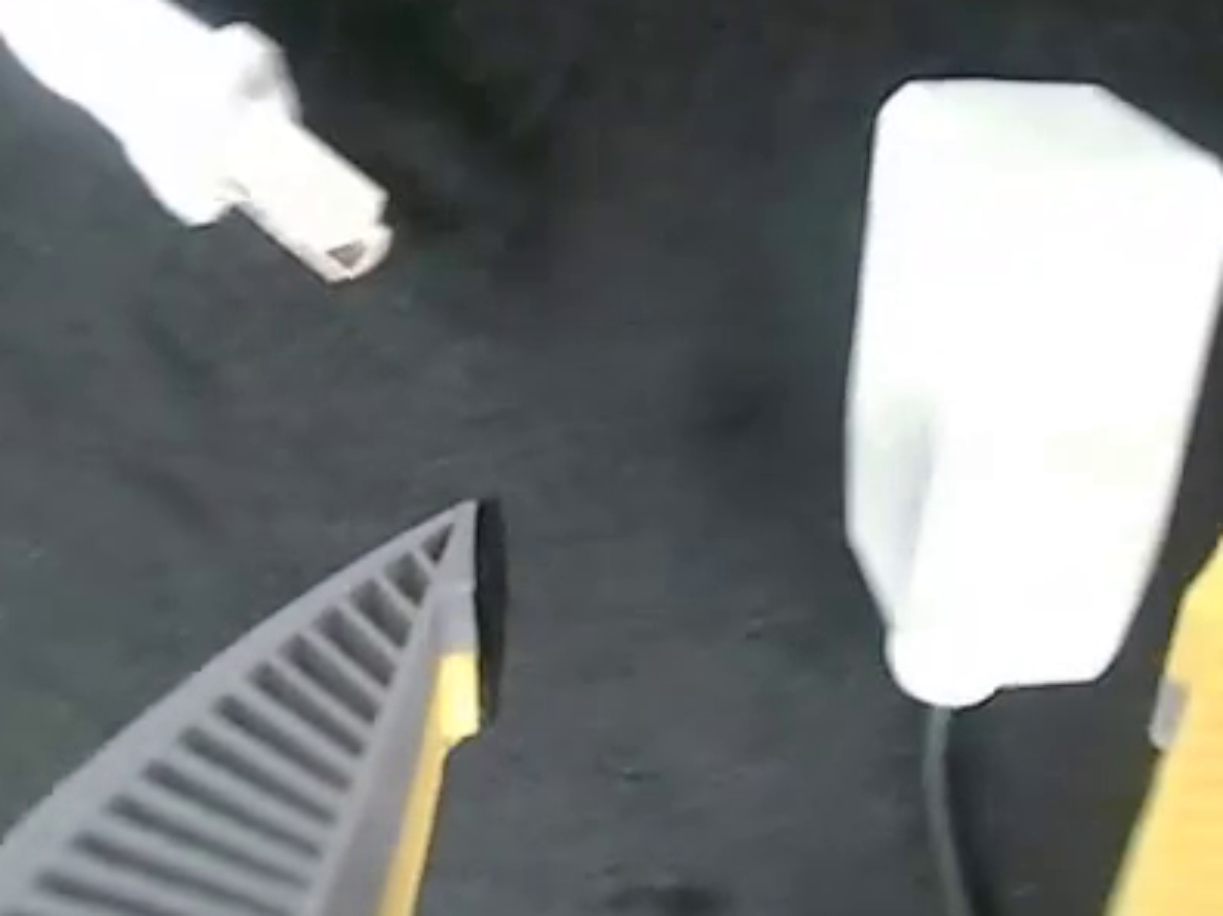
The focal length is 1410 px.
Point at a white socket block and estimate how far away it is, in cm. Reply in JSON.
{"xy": [1048, 233], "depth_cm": 11.2}
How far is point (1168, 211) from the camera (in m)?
0.11
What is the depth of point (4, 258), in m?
0.15
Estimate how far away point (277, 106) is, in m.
0.13
